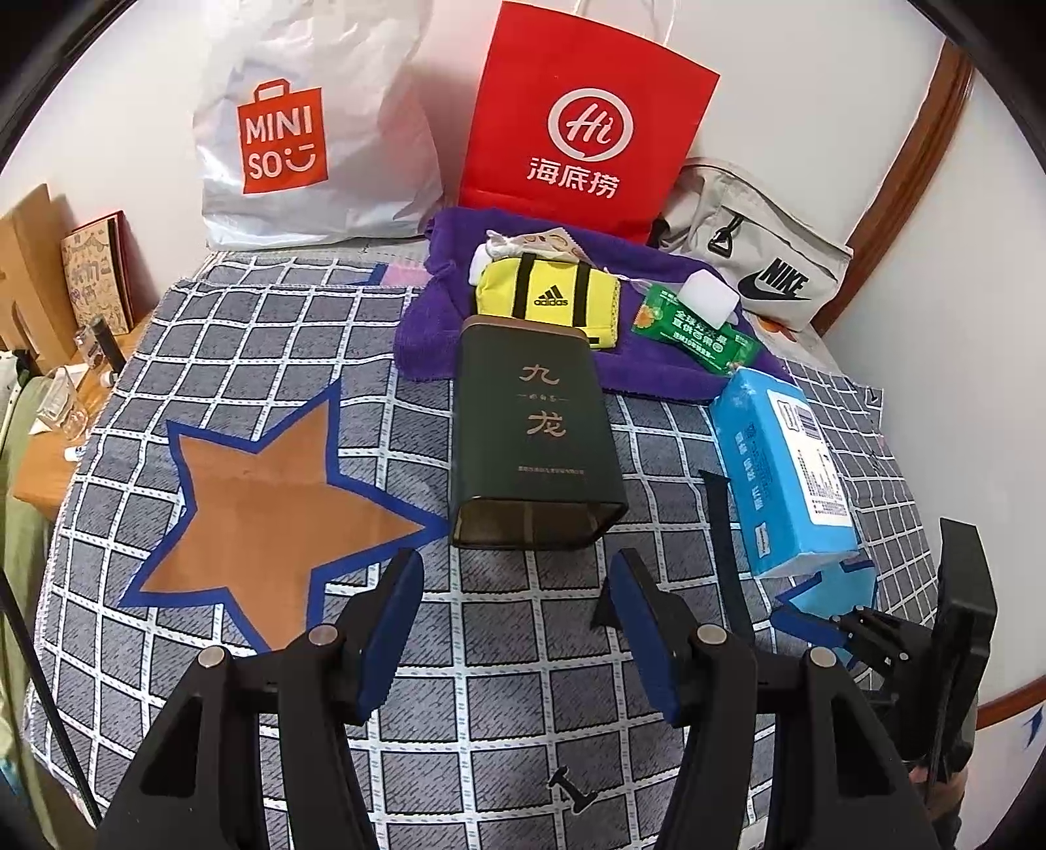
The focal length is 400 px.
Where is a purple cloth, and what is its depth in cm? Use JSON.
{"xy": [641, 367], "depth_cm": 28.0}
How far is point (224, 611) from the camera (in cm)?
15.5
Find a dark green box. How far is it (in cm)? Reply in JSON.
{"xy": [535, 473], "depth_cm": 17.5}
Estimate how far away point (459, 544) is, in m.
0.211
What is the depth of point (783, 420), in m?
0.257
